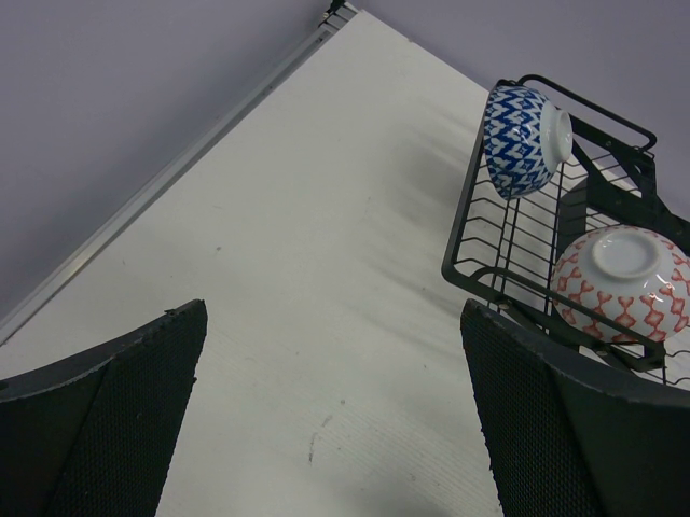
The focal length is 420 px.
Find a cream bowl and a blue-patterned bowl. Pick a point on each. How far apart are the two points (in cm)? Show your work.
Cream bowl: pixel (623, 271), depth ≈ 34.2 cm
Blue-patterned bowl: pixel (528, 134), depth ≈ 37.6 cm
Gap in the image plane ≈ 13.9 cm
Depth gap = 37.6 − 34.2 = 3.4 cm
Distance = √(gap in the image plane² + depth gap²) = √(13.9² + 3.4²) = 14.3 cm
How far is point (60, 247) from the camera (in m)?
0.410
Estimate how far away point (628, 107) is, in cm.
58.5
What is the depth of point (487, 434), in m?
0.124
